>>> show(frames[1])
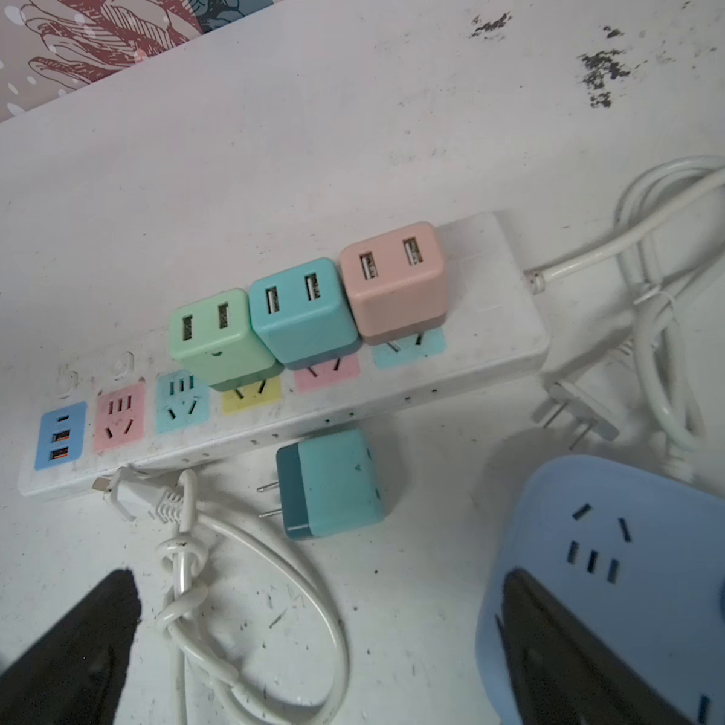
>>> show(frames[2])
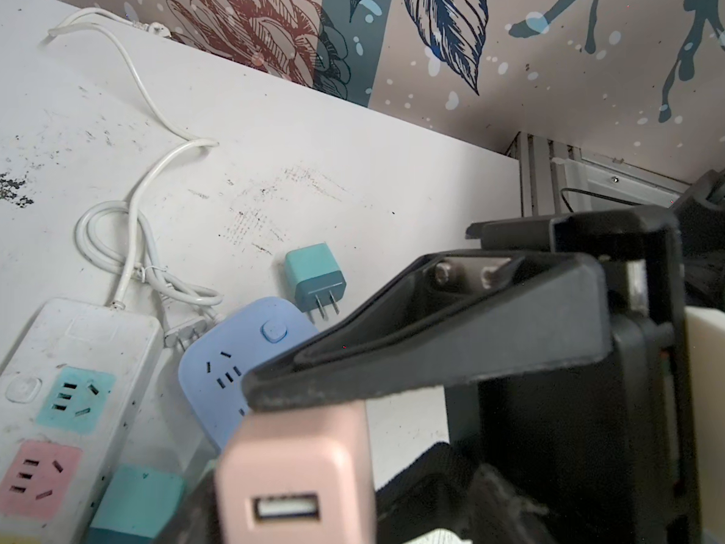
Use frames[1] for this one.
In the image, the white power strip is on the left.
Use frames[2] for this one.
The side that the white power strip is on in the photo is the left.
